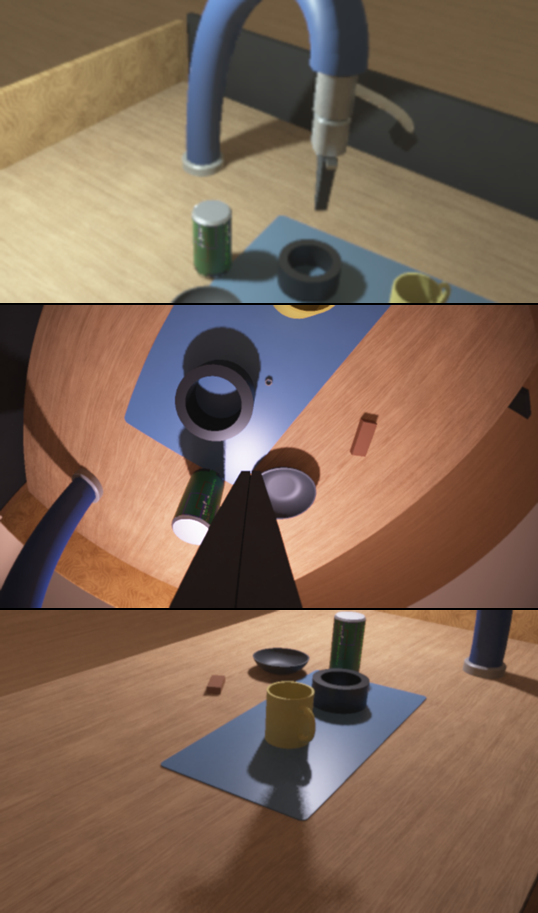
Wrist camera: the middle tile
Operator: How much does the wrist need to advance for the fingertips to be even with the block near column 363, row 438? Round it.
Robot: Around 19 centimetres forward.
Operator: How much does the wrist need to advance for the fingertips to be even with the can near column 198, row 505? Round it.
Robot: Around 10 centimetres forward.
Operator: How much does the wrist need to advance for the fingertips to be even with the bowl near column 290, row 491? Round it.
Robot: Around 20 centimetres forward.
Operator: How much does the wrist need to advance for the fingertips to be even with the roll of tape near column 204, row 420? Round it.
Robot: Around 17 centimetres forward.
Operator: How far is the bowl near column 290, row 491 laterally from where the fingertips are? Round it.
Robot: It comes to 5 centimetres right.
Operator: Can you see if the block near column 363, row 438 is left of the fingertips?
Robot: no
